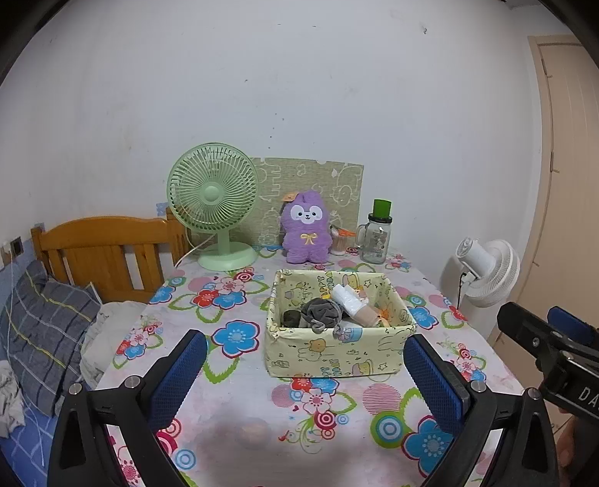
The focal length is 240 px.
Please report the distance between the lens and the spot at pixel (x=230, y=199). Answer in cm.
I'd estimate 50.7 centimetres.

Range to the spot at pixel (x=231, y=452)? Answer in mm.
About 178 millimetres.

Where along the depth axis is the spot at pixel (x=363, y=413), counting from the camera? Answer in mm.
It's about 237 millimetres away.

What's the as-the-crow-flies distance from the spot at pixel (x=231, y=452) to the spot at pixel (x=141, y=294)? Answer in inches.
My estimate is 31.2 inches.

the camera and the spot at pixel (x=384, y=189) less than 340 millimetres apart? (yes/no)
No

